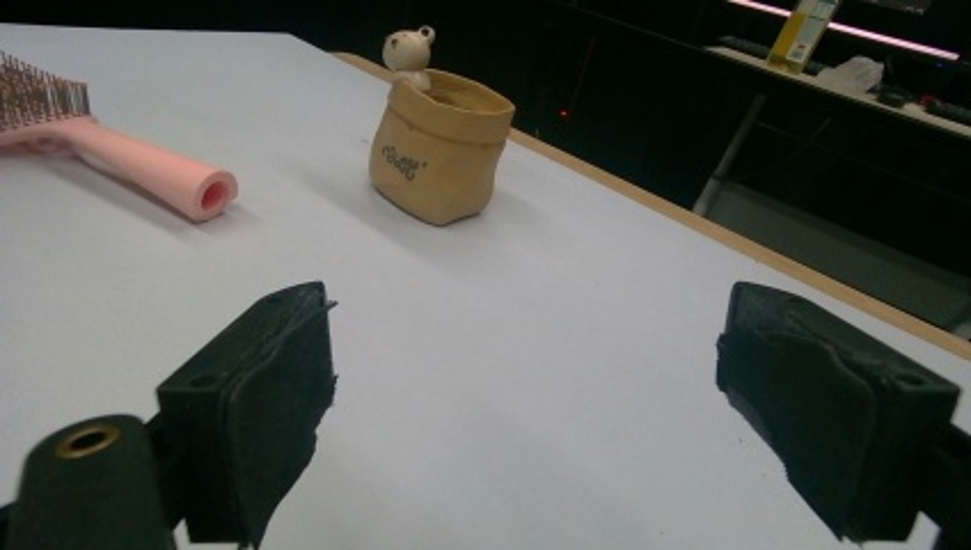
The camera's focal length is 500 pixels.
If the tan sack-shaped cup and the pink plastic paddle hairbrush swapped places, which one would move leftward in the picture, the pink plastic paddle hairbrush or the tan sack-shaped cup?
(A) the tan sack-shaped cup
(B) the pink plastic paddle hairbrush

(A) the tan sack-shaped cup

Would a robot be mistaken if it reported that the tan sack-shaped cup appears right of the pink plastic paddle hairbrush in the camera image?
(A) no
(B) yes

(A) no

